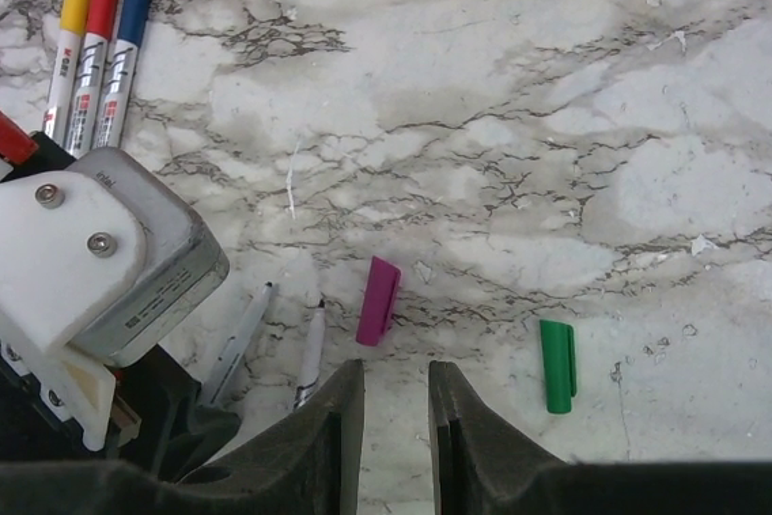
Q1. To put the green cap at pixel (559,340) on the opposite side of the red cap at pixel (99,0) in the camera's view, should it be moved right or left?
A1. left

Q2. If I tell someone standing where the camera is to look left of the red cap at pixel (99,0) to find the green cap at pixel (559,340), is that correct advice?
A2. no

